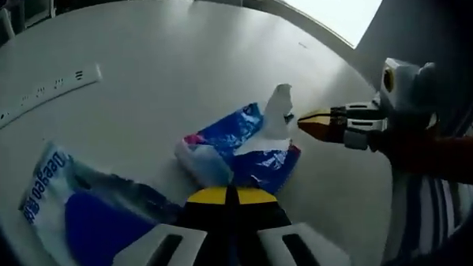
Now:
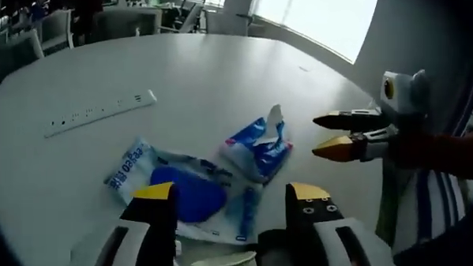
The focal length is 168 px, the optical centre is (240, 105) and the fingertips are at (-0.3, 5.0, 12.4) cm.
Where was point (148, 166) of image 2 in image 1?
[63, 192]
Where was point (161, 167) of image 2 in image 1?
[80, 194]
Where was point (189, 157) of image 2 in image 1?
[121, 179]
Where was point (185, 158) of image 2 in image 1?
[115, 180]
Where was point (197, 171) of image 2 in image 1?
[133, 205]
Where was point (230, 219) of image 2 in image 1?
out of view
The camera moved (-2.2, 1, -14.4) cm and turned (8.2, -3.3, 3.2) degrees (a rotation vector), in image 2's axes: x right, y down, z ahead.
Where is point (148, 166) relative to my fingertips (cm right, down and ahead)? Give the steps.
Match in image 1: (63, 192)
Lens distortion: too large to triangulate
Depth by eye ≈ 21.3 cm
Right of the camera ≈ -13.9 cm
Down from the camera ≈ 9.2 cm
From the fingertips = (right, down, depth) - fingertips = (-13.9, 9.2, 21.3) - (-0.3, 5.0, 12.4) = (-13.6, 4.2, 8.9) cm
Between the fingers? no
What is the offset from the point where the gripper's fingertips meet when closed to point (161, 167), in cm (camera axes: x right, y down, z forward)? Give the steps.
Match in image 1: (80, 194)
Lens distortion: too large to triangulate
Depth by eye ≈ 22.3 cm
Right of the camera ≈ -12.0 cm
Down from the camera ≈ 9.4 cm
From the fingertips = (right, down, depth) - fingertips = (-12.0, 9.4, 22.3) - (-0.3, 5.0, 12.4) = (-11.7, 4.4, 9.9) cm
Between the fingers? no
